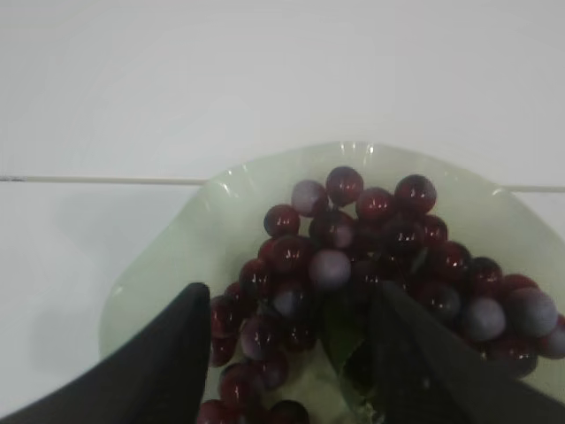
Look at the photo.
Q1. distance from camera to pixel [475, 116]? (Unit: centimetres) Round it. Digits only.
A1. 31

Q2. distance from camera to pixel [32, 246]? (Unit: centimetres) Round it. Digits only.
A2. 26

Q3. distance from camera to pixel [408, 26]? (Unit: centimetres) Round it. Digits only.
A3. 37

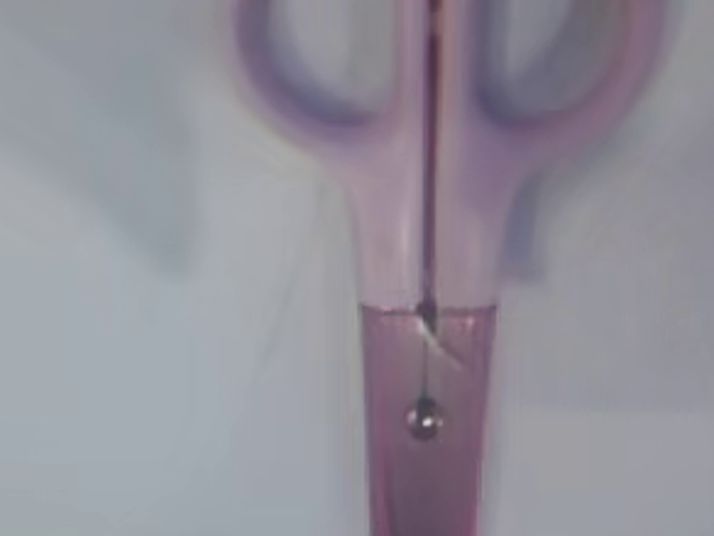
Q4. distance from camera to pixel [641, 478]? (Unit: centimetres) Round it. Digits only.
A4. 18

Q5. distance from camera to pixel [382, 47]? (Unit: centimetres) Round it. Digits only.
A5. 15

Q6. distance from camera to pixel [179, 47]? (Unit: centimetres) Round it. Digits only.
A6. 16

